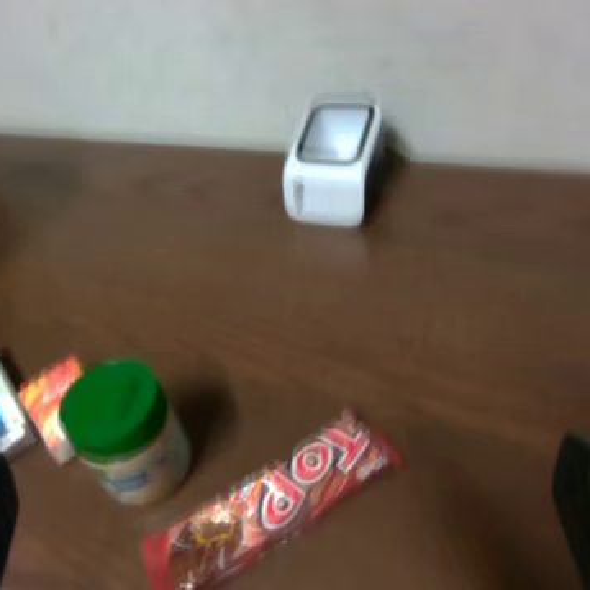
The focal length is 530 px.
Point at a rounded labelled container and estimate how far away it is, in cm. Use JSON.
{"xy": [120, 420], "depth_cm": 31.7}
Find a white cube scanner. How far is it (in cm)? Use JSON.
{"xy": [335, 156], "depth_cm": 51.7}
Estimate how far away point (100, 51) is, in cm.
70.0
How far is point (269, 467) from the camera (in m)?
0.337
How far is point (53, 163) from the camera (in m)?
0.784
